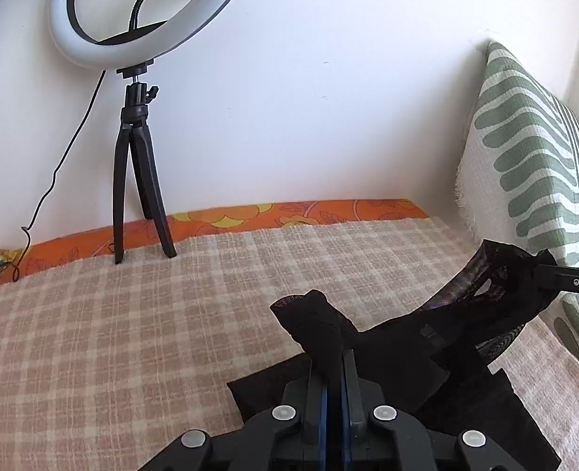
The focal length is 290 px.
Of pixel [171, 368] and pixel [273, 33], which lies nearer to the camera?

Pixel [171, 368]

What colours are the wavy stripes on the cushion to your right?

Green and white

the depth at pixel [243, 235]? I need it in cm. A rough figure will do.

Approx. 38 cm

From where the camera sits, does the checked bed cover @ [135, 311] lie nearer than pixel [338, 298]?

Yes

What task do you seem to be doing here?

You seem to be spreading out or folding a piece of cloth on a bed.

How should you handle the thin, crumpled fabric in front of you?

Grip it gently, without yanking

Check whether the distance from the camera to the black tripod @ [140, 151] exceeds 68 cm.

No

